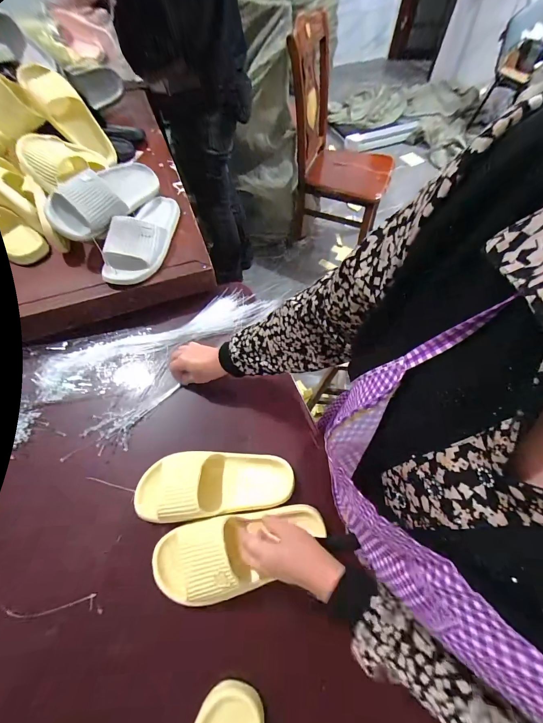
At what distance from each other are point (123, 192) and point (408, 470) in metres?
0.772

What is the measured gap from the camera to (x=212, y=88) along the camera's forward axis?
1.036 meters

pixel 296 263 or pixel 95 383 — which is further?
pixel 296 263

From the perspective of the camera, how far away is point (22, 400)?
0.577m

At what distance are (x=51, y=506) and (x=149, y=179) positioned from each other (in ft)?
2.344

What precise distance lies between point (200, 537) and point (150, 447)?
0.184 meters

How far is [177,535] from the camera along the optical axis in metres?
0.457

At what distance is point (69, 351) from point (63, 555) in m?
0.371

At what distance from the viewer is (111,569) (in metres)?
0.462

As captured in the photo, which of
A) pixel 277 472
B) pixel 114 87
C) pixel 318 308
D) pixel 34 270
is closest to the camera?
pixel 318 308

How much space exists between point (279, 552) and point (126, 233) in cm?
63.1

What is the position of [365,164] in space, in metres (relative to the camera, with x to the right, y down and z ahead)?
(0.491, -1.027, 1.561)

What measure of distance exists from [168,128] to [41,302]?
3.080 feet

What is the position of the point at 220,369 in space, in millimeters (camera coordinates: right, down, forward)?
(-91, 15, 536)

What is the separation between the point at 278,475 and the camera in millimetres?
498

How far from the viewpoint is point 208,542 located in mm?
430

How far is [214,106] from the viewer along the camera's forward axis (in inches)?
43.37

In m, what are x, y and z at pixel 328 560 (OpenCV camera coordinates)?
(0.069, 0.241, 0.363)

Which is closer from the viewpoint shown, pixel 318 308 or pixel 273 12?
pixel 318 308

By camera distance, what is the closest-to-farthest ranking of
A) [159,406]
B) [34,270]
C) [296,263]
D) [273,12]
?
[159,406]
[34,270]
[273,12]
[296,263]

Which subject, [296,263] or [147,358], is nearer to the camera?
[147,358]

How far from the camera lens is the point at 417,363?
21.4cm

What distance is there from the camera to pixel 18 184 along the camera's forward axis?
2.130ft
